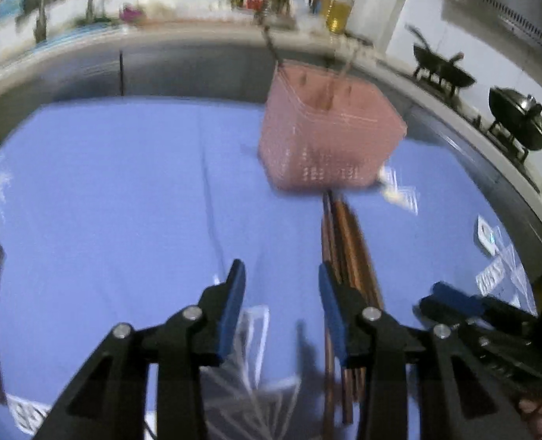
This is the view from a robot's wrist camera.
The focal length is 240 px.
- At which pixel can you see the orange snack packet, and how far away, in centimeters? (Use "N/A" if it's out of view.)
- N/A
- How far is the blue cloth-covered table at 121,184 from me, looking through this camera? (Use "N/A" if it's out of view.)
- 22.4 cm
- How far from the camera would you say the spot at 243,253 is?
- 21.3 cm
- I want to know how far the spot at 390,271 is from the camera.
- 24.2 cm
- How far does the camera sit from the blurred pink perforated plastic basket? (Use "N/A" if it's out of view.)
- 22.2 cm
